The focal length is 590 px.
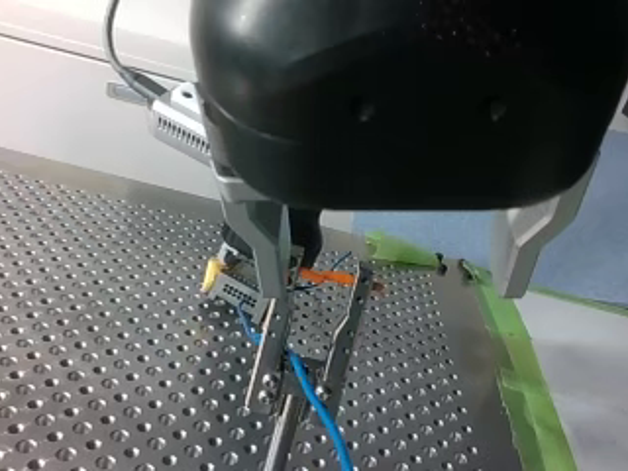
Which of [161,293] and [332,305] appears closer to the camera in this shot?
[161,293]

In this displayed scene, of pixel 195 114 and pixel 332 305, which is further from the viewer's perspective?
pixel 332 305

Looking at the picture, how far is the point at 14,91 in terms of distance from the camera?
3.606 feet

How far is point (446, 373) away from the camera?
0.46m

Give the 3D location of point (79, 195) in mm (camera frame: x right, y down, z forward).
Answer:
(-230, -39, 606)

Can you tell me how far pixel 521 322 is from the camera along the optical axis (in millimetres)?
571

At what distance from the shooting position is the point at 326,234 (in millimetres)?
659

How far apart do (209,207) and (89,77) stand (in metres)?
0.57

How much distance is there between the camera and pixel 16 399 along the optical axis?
0.34 m

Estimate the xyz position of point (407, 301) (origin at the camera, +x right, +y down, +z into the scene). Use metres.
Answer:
(0.088, 0.062, 0.555)

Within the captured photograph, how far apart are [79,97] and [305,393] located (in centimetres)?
102.8

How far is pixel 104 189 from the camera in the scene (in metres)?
0.63

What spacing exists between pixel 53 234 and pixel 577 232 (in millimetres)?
654

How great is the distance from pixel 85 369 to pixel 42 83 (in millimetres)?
871

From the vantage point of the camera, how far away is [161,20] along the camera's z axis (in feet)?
4.13

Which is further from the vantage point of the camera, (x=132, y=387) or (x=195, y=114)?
(x=132, y=387)

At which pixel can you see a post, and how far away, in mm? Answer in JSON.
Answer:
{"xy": [281, 444], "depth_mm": 219}

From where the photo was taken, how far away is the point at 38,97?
3.615ft
